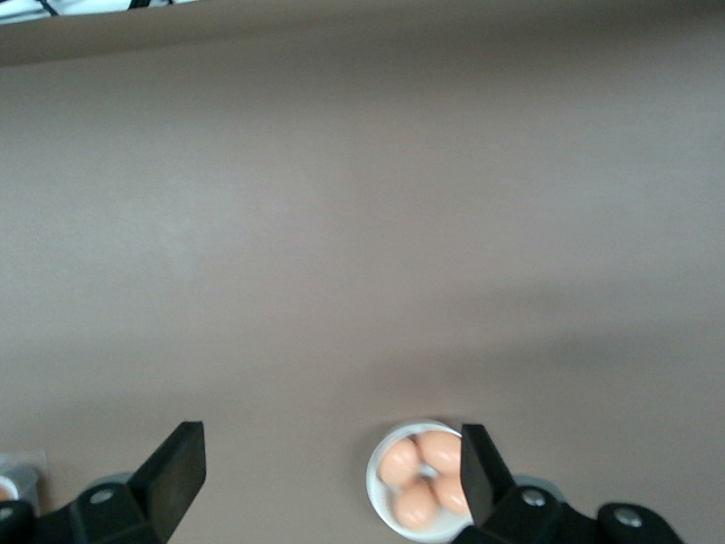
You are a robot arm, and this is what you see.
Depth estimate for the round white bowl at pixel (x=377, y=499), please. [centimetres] 44.4 centimetres.
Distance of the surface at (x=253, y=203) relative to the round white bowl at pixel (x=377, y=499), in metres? 0.332 metres.
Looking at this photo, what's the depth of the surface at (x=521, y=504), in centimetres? 10.2 centimetres.
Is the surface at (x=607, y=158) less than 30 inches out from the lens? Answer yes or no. Yes.
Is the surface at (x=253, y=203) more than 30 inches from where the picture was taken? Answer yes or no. No.
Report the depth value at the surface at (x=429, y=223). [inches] 18.2 inches.
